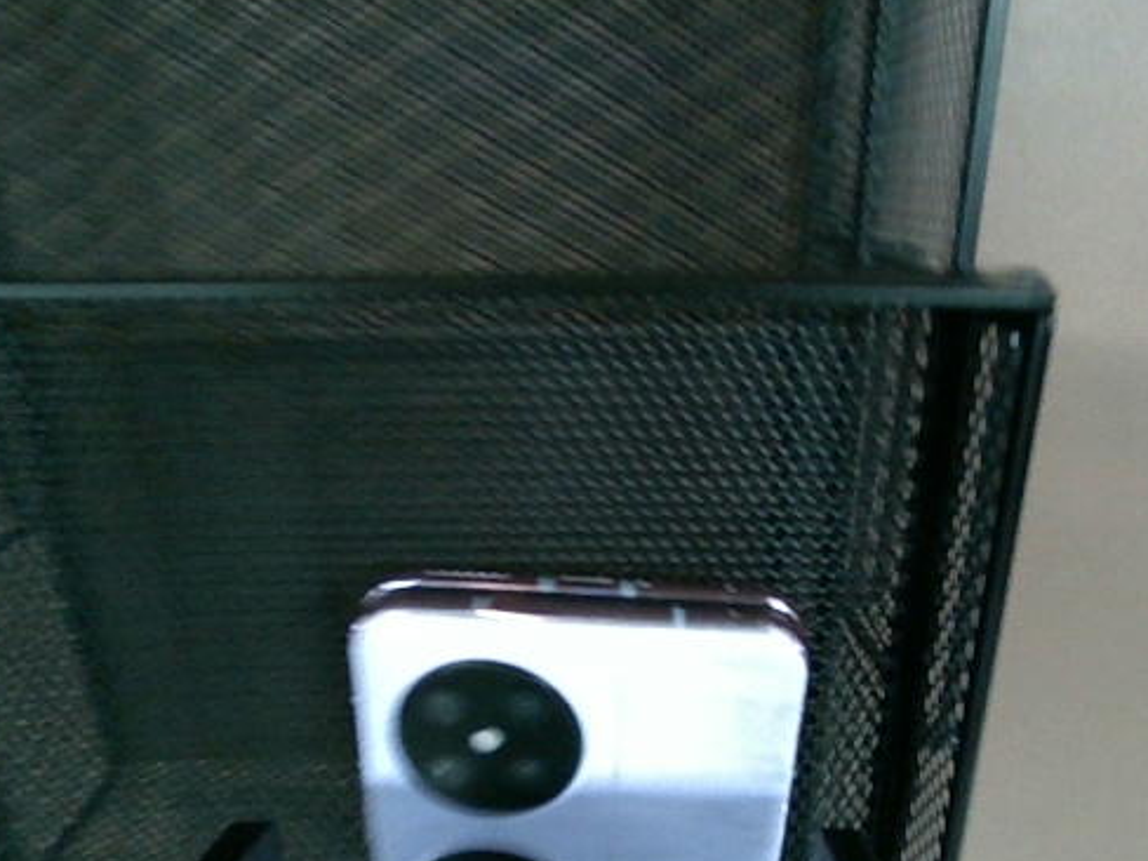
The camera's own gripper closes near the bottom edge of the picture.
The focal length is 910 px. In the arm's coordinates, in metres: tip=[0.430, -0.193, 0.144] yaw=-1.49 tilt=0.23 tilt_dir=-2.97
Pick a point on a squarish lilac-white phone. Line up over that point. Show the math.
Squarish lilac-white phone: at (582, 798)
Where the gripper would land: (556, 811)
Offset right in the picture ~ 0.005 m
Offset up in the picture ~ 0.003 m
Picture right, in the arm's axes = (cos(yaw), sin(yaw)) = (cos(-1.49), sin(-1.49)) = (0.081, -0.997)
Picture up, in the arm's axes = (-sin(yaw), cos(yaw)) = (0.997, 0.081)
Move = offset right * picture right + offset up * picture up = 0.005 * (0.081, -0.997) + 0.003 * (0.997, 0.081) = (0.003, -0.005) m
New position = tip + move = (0.430, -0.193) + (0.003, -0.005) = (0.433, -0.198) m
Length of the move = sqrt(0.003**2 + (-0.005)**2) = 0.006 m
Lined up already (within 0.02 m)? 0.006 < 0.02, so yes
